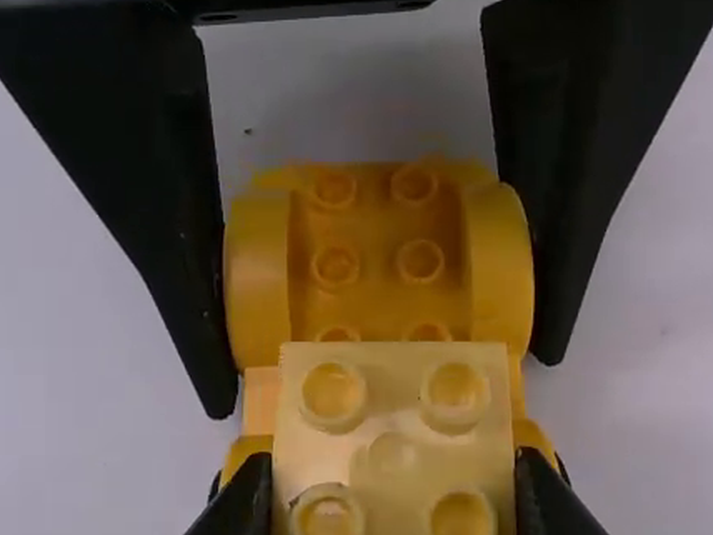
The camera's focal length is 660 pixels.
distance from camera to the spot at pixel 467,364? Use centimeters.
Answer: around 9 centimeters
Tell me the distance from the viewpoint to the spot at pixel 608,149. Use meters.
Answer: around 0.10 meters
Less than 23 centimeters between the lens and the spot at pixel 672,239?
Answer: yep
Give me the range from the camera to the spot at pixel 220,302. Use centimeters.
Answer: around 12 centimeters
